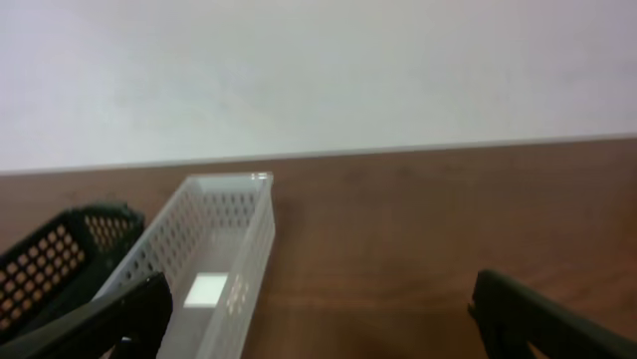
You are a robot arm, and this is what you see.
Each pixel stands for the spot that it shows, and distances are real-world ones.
How far would I have to move to get from the spot at pixel (112, 121) to the spot at pixel (622, 100) in a straight line? Reply in plain English.

The estimated distance from the spot at pixel (622, 100) to the spot at pixel (112, 121) is 91.8 cm.

How far would I have to move to get from the spot at pixel (602, 275) to the spot at pixel (427, 31) in a straight line? Reply in plain English.

The estimated distance from the spot at pixel (427, 31) to the spot at pixel (602, 275) is 39.1 cm.

How far would I have to move to get from the spot at pixel (103, 94) to the spot at pixel (538, 93) in a straight line? Reply in plain English.

The estimated distance from the spot at pixel (538, 93) to the spot at pixel (103, 94) is 77.6 cm.

what depth is the spot at pixel (407, 332) at
Reply in plain English.

The camera sees the spot at pixel (407, 332) at a depth of 31.4 cm.

Who's farther from the camera here, the spot at pixel (103, 94) or the spot at pixel (427, 31)? Reply in plain English.

Given the spot at pixel (103, 94) and the spot at pixel (427, 31), the farther one from the lens is the spot at pixel (103, 94).

Work out how far the spot at pixel (112, 121) is from the camera's viewpoint. Reply in plain English.

In camera coordinates, the spot at pixel (112, 121) has a depth of 62.7 cm.

